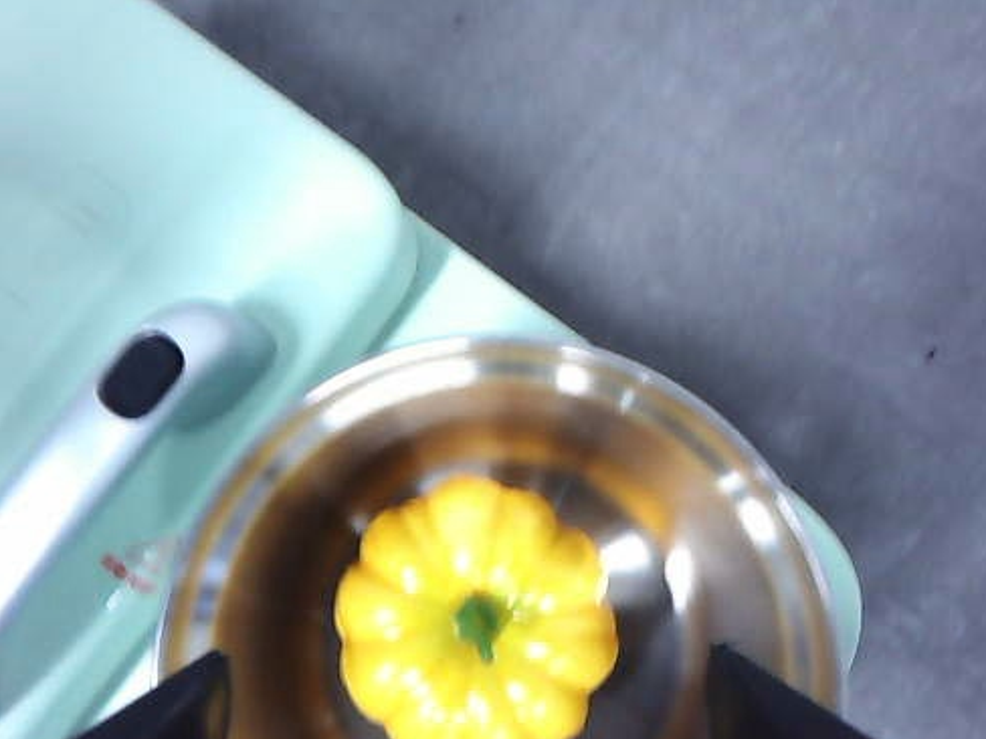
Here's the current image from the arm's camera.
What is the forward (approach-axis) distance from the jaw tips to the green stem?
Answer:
about 103 millimetres
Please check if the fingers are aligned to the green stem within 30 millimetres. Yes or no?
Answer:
no
